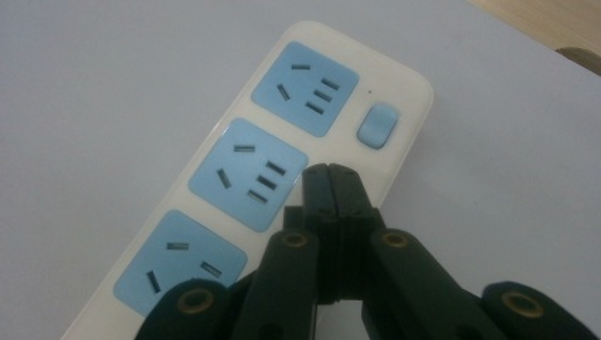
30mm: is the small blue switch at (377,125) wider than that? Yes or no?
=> No
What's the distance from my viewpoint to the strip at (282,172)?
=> Close to 11.8cm.
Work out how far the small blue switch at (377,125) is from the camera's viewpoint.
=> The camera is 12.4cm from the small blue switch at (377,125).
